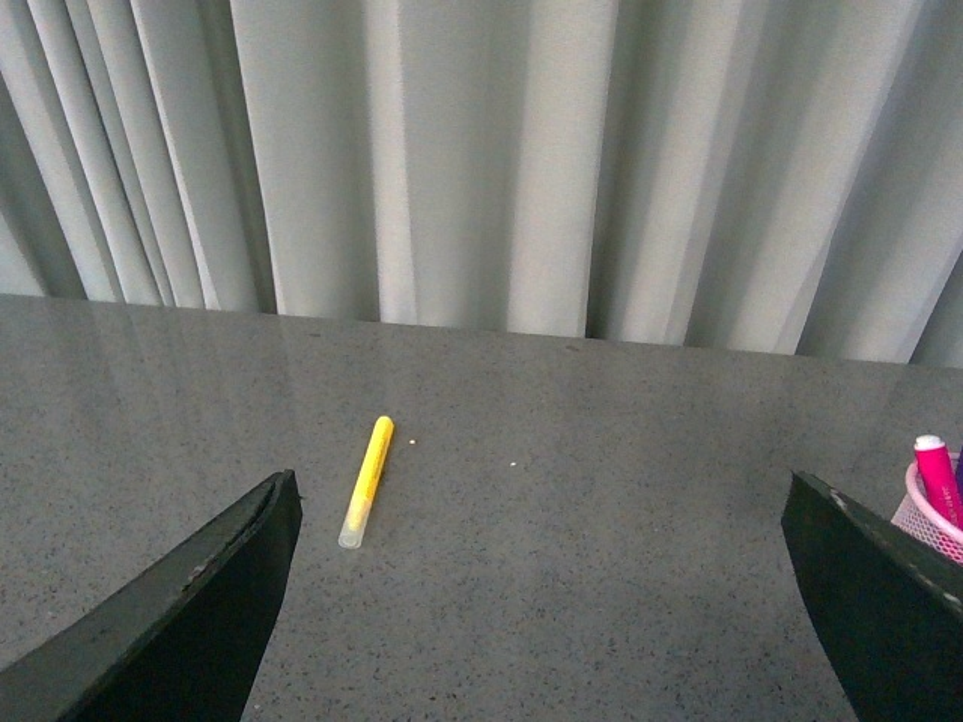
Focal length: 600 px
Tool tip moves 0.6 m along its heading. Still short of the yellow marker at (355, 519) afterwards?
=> No.
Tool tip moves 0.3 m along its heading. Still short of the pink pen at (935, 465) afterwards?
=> No.
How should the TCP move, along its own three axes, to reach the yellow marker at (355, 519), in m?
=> 0.096 m left / 0.229 m down / 0.231 m forward.
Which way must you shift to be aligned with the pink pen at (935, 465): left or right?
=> Right.
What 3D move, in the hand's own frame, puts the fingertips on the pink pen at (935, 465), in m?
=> 0.247 m right / 0.145 m down / 0.185 m forward.
